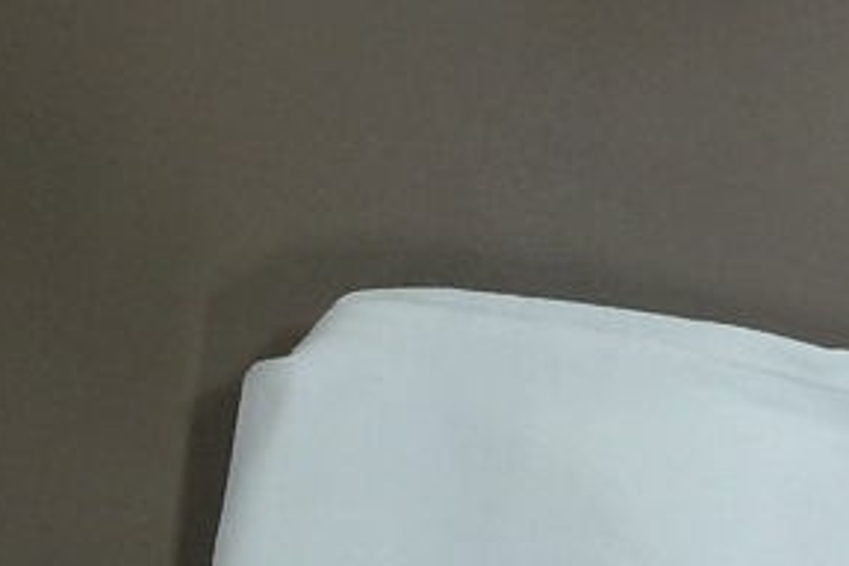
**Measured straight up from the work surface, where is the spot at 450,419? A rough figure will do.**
Its height is 0 centimetres.

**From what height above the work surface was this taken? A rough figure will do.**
It's 25 centimetres up.

